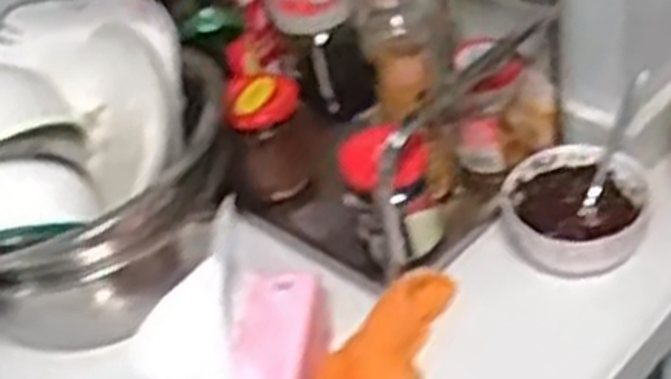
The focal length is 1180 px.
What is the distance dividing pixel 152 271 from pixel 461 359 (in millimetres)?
274

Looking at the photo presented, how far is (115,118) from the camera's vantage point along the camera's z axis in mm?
1014

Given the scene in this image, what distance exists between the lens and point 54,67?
1.005 meters

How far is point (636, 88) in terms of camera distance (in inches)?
37.23

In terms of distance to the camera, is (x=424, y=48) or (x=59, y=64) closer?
(x=424, y=48)

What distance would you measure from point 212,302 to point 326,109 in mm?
391

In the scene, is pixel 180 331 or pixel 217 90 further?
pixel 217 90

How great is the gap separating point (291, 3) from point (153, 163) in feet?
0.886

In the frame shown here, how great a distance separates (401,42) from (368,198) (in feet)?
0.402

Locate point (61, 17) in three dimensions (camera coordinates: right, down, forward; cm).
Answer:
(-22.4, -14.0, 99.4)

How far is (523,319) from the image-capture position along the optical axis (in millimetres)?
984

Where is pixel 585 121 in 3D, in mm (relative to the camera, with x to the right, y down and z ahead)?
(211, -58, 986)

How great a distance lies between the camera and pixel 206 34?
40.15 inches

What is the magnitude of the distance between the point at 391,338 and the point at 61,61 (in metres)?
0.380

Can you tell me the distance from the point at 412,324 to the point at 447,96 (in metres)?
0.187

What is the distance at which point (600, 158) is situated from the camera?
94.2cm

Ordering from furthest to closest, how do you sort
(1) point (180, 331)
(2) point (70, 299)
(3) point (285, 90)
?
1. (3) point (285, 90)
2. (2) point (70, 299)
3. (1) point (180, 331)

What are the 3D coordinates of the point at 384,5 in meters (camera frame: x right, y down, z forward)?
(0.036, -0.137, 0.881)

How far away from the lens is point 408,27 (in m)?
0.905

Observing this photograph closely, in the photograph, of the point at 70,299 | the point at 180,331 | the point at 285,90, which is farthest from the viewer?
the point at 285,90

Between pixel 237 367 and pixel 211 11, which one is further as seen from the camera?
pixel 211 11

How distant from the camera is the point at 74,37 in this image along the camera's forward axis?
98.5cm

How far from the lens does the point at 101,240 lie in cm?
89.8
